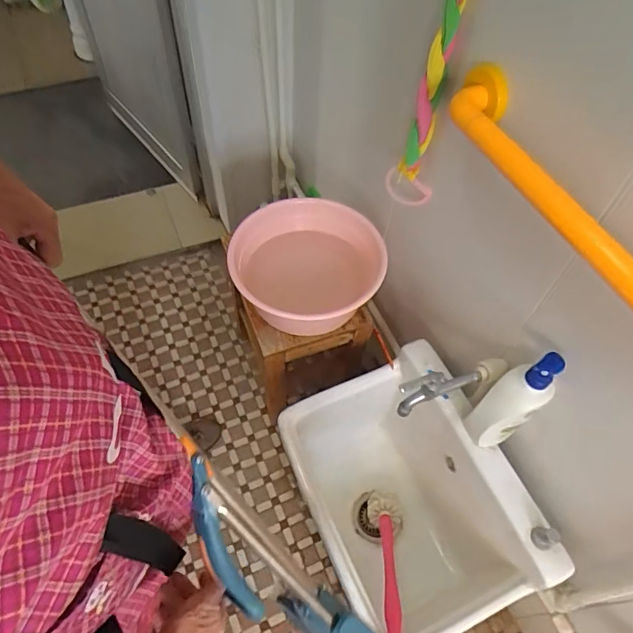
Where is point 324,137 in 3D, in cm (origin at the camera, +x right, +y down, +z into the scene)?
(2.2, -51.7, 143.7)

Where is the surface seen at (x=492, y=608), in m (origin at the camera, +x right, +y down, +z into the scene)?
(0.296, 0.490, 0.835)

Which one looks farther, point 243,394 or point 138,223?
point 138,223

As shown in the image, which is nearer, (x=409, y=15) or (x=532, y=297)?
(x=532, y=297)

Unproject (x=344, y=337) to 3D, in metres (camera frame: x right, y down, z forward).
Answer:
(0.064, 0.048, 1.144)

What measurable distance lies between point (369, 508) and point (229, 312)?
0.799 m

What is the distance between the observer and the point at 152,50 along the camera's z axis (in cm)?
151.1

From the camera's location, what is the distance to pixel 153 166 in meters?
2.182

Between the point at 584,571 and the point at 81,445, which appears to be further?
the point at 584,571

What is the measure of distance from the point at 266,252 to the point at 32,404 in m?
0.915

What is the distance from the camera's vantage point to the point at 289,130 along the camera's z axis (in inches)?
58.59

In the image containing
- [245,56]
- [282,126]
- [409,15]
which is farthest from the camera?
[282,126]

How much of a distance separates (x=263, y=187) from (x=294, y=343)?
0.697 m

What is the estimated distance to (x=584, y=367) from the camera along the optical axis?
752 mm

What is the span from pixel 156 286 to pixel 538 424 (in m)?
1.312

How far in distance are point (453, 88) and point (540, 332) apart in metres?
0.416

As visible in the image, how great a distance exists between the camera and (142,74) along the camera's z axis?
65.67 inches

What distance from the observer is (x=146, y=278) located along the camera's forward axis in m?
1.746

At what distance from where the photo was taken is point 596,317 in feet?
2.255

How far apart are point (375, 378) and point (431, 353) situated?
13.3 centimetres

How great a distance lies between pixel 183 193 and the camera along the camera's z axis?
1.942 meters

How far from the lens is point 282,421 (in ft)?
3.320

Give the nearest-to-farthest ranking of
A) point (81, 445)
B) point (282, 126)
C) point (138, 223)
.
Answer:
point (81, 445) → point (282, 126) → point (138, 223)
